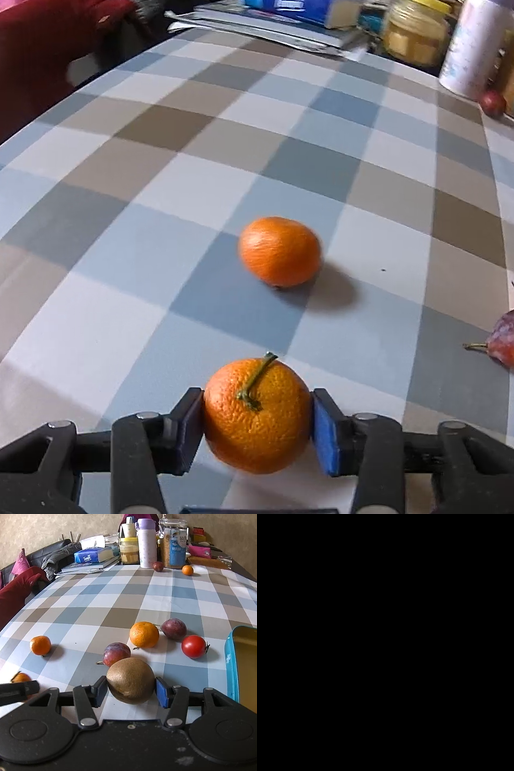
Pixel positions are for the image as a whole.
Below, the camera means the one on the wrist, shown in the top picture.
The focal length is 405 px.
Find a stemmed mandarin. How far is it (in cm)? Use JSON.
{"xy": [257, 412], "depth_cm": 12.9}
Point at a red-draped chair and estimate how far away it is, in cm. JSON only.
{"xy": [1, 59], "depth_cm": 30.9}
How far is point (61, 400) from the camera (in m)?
0.169
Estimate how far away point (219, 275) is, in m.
0.222
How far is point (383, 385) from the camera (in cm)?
19.3
